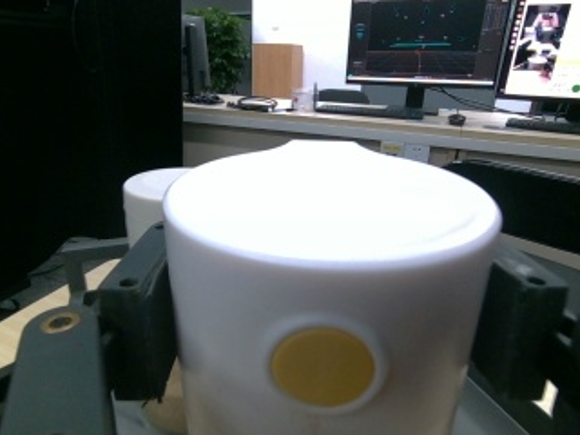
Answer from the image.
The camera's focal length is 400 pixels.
Q1. Of pixel (481, 31) and pixel (492, 185), which has the smaller depth?
A1. pixel (492, 185)

Q2. Is it pixel (241, 84) or pixel (367, 46) that's closer to the camera?
A2. pixel (367, 46)

Q3. Give the depth of pixel (227, 106) relative to the camera. Answer in m. Round it. Leave out the unit.
A3. 1.7

Q4. Check whether the distance from the camera to pixel (205, 111) exceeds 1.1 metres.
A4. Yes.

Q5. Does pixel (48, 323) fall at a range of less than 0.03 metres from the camera?
A5. No.

